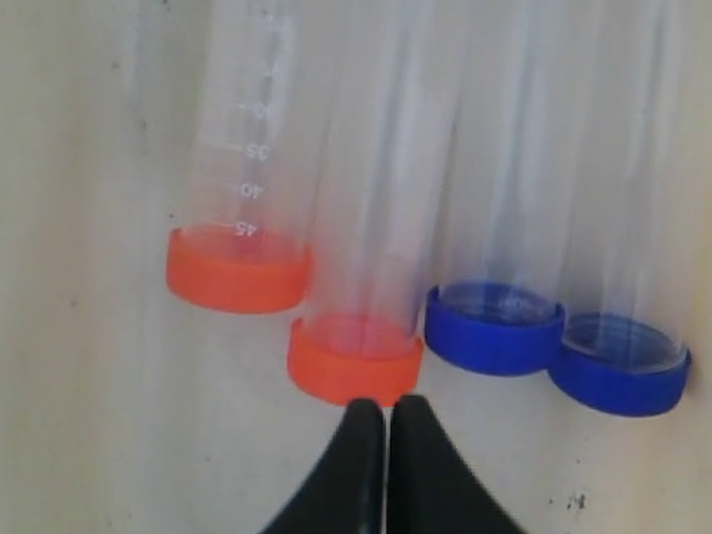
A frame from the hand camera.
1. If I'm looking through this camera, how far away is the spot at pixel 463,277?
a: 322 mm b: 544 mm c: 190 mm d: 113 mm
c
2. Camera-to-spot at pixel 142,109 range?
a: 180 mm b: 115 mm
a
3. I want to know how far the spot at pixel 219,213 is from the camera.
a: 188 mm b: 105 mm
a
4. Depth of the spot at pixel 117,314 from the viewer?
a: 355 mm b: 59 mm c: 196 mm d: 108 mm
c
